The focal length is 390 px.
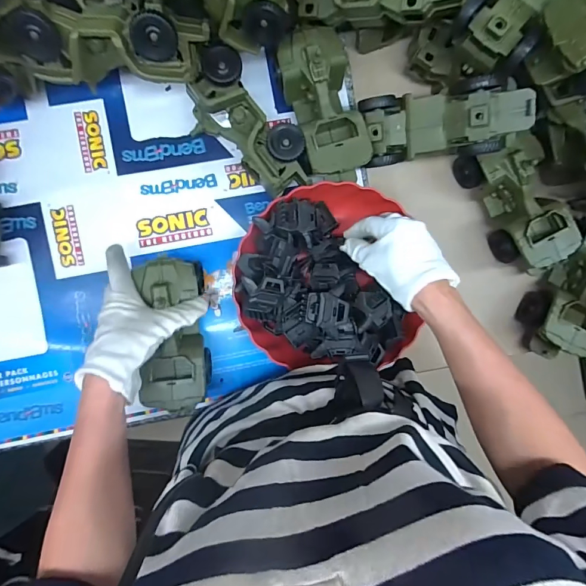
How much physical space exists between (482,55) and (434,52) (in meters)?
0.074

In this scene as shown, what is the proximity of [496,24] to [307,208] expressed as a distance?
26.3cm

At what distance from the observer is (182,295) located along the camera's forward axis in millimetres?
454

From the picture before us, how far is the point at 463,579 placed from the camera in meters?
0.167

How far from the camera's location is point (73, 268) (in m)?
0.510

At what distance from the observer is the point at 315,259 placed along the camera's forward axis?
0.508 metres

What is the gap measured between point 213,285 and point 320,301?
0.154m

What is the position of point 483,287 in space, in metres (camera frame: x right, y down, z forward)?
(0.275, -0.008, 0.564)

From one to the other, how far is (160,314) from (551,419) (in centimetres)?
38.4

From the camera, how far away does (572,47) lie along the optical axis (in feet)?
1.141

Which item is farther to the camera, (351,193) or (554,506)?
(351,193)

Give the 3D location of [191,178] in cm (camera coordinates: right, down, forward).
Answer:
(-13.5, -15.4, 51.5)

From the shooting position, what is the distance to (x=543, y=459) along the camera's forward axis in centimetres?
32.3

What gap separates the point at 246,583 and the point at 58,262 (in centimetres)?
46.6

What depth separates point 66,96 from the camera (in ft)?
1.622

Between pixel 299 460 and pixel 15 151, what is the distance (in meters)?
0.523

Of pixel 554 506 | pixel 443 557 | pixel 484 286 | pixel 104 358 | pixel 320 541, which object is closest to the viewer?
pixel 443 557

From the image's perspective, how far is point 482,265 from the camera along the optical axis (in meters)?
0.560

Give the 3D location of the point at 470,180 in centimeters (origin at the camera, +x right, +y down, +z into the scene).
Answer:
(23.5, -15.0, 51.5)

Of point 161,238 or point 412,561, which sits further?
point 161,238

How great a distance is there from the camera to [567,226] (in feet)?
1.585

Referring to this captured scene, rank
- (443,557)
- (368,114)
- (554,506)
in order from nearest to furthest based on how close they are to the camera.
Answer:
(443,557) → (554,506) → (368,114)

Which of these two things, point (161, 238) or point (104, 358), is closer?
point (104, 358)
